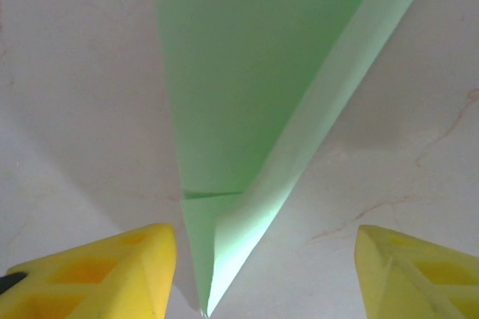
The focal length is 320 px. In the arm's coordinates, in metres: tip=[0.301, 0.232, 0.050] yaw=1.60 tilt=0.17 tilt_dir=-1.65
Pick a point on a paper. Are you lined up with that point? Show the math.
Paper: at (278, 17)
Spot straight below the gripper: (281, 174)
Error right in the image ≈ -0.002 m
Error up in the image ≈ 0.058 m
Image right, in the arm's axes = (cos(yaw), sin(yaw)) = (cos(1.60), sin(1.60)) = (-0.029, 1.000)
Image up, in the arm's axes = (-sin(yaw), cos(yaw)) = (-1.000, -0.029)
Move = error right × image right + error up × image up = -0.002 × (-0.029, 1.000) + 0.058 × (-1.000, -0.029) = (-0.058, -0.004) m
Goal = tip + move = (0.301, 0.232) + (-0.058, -0.004) = (0.243, 0.228) m
Distance to move = √((-0.058)² + (-0.004)²) = 0.058 m
Lined up (within 0.02 m)? 0.058 ≥ 0.02, so no
